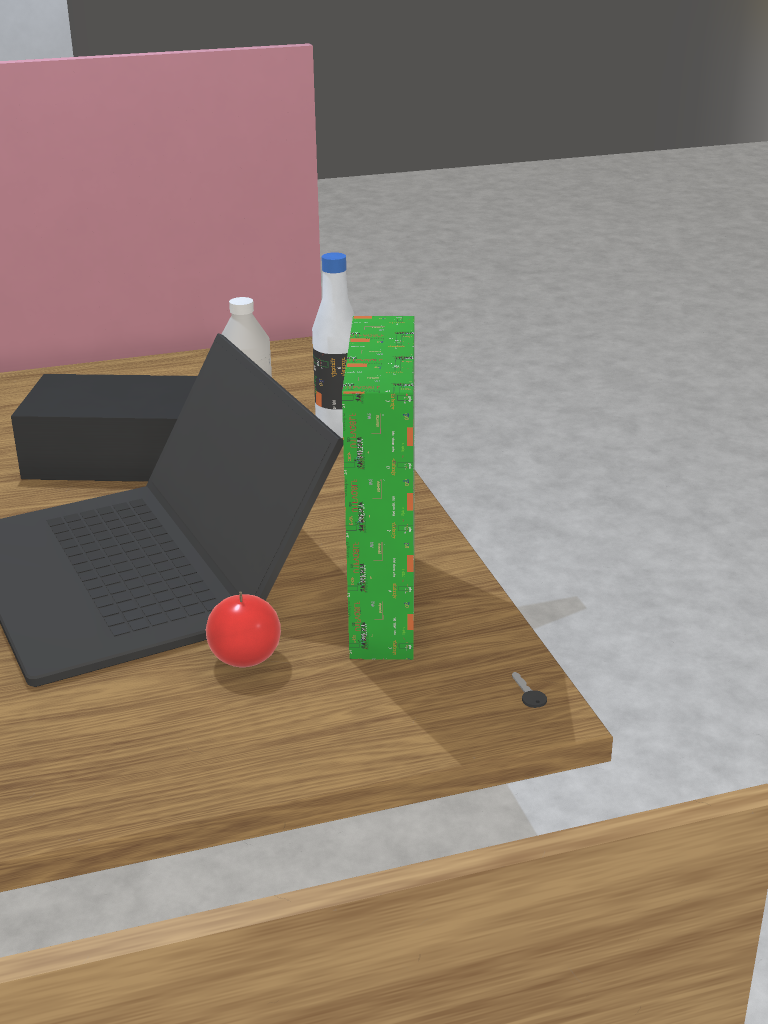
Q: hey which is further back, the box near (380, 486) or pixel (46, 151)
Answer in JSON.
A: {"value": "pixel (46, 151)"}
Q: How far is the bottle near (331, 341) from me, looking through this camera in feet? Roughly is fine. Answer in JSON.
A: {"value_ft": 5}
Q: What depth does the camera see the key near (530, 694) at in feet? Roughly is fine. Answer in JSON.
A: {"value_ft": 4}
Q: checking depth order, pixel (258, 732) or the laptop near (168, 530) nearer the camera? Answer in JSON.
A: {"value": "pixel (258, 732)"}
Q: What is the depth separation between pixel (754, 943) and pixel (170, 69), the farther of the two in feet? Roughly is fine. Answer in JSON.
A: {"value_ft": 3}
